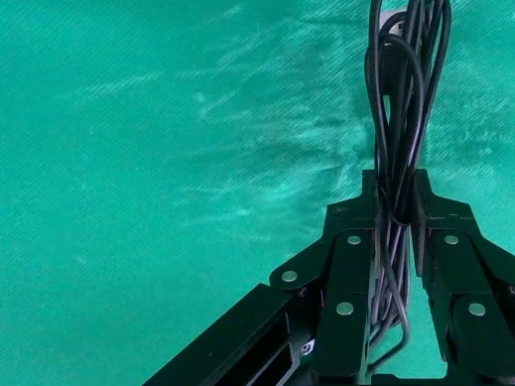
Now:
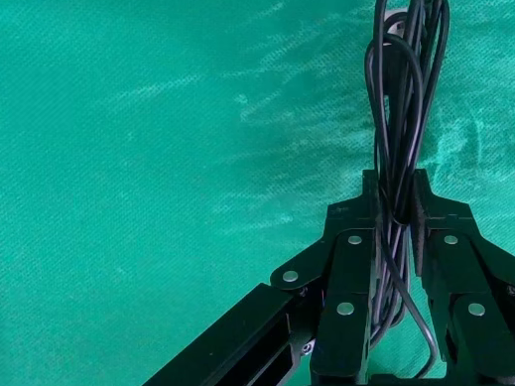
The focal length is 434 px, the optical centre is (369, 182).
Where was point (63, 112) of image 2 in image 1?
[23, 107]
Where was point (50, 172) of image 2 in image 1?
[10, 164]
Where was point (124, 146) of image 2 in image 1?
[84, 140]
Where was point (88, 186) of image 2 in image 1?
[49, 178]
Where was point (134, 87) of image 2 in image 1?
[94, 84]
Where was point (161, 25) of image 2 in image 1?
[120, 25]
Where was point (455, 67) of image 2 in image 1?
hidden
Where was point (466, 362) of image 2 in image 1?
on the gripper
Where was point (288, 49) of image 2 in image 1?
[244, 50]
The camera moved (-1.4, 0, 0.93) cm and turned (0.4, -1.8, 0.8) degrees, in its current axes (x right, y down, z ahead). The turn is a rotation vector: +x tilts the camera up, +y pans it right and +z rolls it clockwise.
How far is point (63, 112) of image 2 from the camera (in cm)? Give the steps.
Same point in image 1: (23, 107)
Lens distortion: too large to triangulate
Depth by eye ≈ 15.7 cm
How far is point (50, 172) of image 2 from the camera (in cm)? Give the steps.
Same point in image 1: (10, 164)
Lens distortion: too large to triangulate
Depth by eye ≈ 16.2 cm
